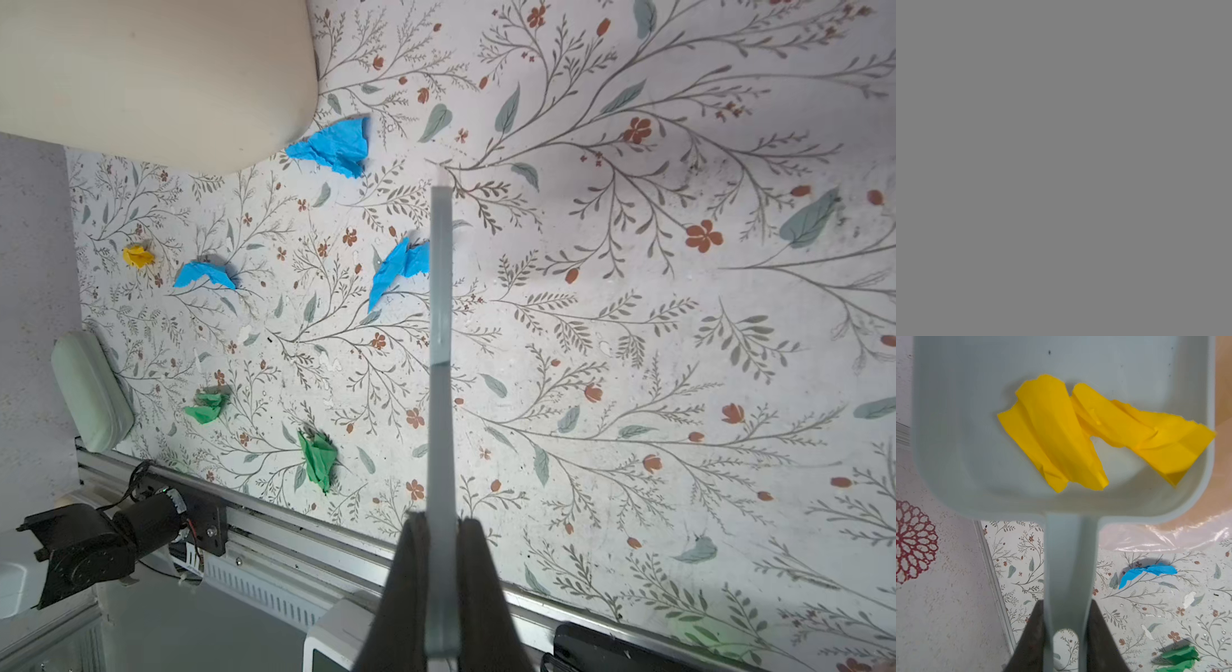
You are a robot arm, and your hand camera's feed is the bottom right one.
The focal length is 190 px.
distance from camera to point (1102,642): 67 mm
deeper object, point (930,634) vs point (924,539): point (924,539)
point (1068,356) distance to camera: 99 mm
camera-to-point (914,547) distance: 416 mm
lens-to-point (902,454) distance: 469 mm
lens-to-point (1175,396) distance: 99 mm
